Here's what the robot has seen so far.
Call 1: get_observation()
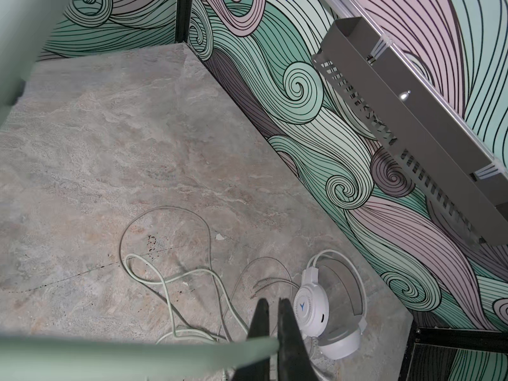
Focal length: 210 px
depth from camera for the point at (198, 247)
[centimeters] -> roughly 49.1 cm
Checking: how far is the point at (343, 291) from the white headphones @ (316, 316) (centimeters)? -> roughly 19.5 cm
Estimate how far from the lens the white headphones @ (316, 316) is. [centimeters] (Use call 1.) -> roughly 42.4 cm
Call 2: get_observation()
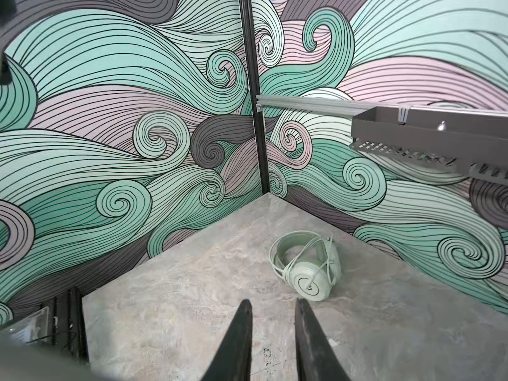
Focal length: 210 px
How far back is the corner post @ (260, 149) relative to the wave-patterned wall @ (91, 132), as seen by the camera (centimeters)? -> roughly 33.9 cm
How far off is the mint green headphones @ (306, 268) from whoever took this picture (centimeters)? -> roughly 49.6 cm
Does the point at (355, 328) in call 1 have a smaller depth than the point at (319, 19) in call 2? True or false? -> true
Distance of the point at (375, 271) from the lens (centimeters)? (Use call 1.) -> roughly 64.2 cm
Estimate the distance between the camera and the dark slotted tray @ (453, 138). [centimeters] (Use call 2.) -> roughly 29.7 cm
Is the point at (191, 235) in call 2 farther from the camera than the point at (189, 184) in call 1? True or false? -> true
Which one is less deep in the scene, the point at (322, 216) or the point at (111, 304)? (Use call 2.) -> the point at (111, 304)
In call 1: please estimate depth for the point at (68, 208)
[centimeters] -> roughly 44.0 cm
